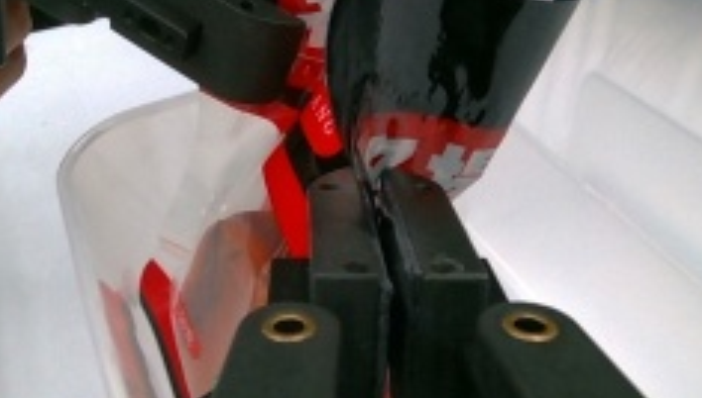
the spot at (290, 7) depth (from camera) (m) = 0.128
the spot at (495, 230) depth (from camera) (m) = 0.257
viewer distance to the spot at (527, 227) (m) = 0.249
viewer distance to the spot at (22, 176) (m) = 0.298
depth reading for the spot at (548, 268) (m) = 0.242
